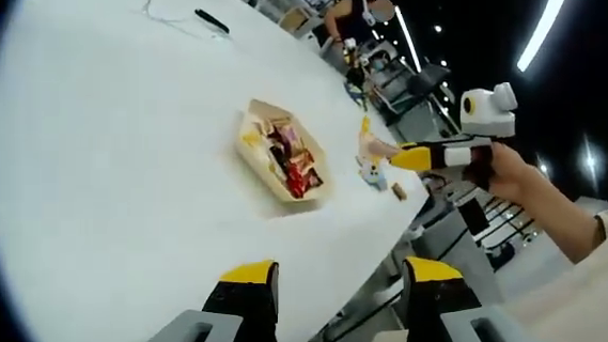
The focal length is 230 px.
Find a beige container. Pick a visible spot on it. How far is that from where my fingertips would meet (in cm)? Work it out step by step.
Where the fingertips would meet: at (332, 243), depth ≈ 12.4 cm
Beige container: at (260, 108), depth ≈ 38.4 cm
Forward = object depth − fingertip depth = 38.4 − 12.4 = 26.0 cm
Right of the fingertips ≈ -13.5 cm
Down from the fingertips ≈ -13.6 cm
Distance = √(forward² + right² + down²) = √(26.0² + (-13.5)² + (-13.6)²) = 32.3 cm
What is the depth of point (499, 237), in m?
4.076
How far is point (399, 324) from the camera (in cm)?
81.3
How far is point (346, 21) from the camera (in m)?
1.517
